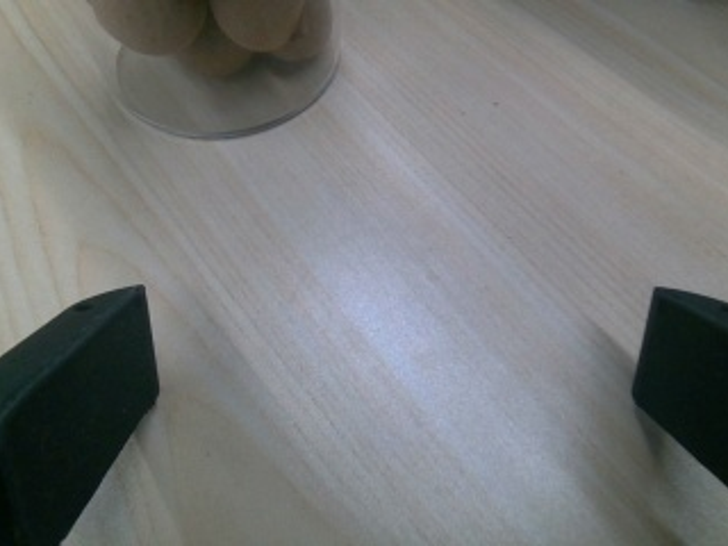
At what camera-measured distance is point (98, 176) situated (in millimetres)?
155

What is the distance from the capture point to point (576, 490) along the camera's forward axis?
115mm

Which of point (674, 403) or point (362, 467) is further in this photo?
point (362, 467)

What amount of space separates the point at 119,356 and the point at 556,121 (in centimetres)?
15.6

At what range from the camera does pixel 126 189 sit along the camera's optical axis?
0.497 feet

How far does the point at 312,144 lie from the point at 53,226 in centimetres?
8.4

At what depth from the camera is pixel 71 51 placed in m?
0.182

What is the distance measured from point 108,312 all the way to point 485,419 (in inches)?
3.50

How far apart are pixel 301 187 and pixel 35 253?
0.265ft

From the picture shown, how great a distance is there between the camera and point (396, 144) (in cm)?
16.5

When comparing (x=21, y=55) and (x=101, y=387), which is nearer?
(x=101, y=387)

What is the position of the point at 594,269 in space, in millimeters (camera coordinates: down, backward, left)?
(-1, -144, -66)

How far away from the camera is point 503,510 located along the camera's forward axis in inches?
4.43

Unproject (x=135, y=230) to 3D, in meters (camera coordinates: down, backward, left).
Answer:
(-0.013, -0.146, 0.068)

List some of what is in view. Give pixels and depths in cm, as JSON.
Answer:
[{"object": "jar", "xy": [226, 85], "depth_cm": 17.3}]

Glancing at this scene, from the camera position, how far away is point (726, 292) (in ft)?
0.467

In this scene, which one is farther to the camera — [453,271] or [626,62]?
[626,62]

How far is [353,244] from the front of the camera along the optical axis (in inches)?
5.73
